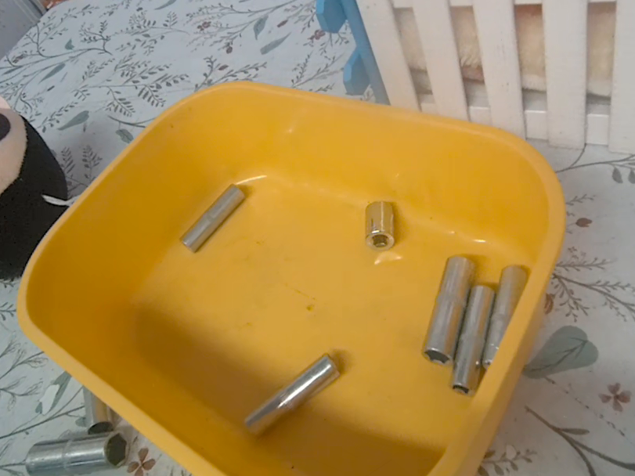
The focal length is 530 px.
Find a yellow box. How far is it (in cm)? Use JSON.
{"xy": [181, 332], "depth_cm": 29.7}
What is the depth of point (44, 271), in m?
0.27
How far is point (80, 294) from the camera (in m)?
0.28
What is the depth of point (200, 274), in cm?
31.8
